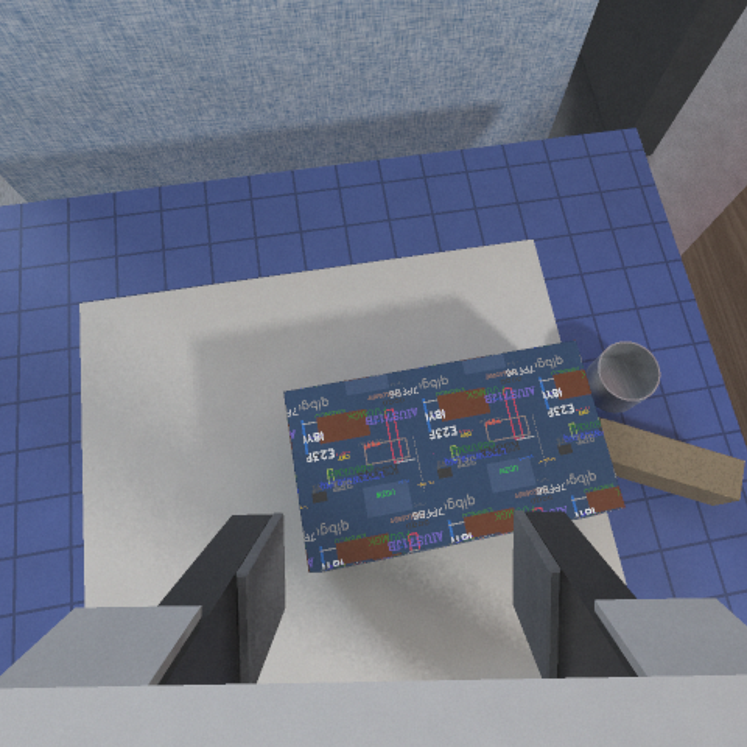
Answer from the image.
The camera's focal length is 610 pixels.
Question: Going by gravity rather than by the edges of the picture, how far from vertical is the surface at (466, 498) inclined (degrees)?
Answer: 90

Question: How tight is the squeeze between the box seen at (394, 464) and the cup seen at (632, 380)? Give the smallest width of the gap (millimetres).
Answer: 30

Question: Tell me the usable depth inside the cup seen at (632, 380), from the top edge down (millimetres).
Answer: 38

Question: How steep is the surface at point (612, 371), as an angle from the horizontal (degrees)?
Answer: 0

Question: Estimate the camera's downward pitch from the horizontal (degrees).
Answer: 72

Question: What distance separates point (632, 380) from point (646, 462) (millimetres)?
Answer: 94

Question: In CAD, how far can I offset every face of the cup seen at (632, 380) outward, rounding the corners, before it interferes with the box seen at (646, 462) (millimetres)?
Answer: 22

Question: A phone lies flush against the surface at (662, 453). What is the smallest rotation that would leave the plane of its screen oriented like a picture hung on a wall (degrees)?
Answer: 90

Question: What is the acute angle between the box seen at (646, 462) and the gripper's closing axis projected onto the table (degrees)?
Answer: 18

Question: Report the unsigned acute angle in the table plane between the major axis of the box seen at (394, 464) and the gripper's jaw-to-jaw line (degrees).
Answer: 11

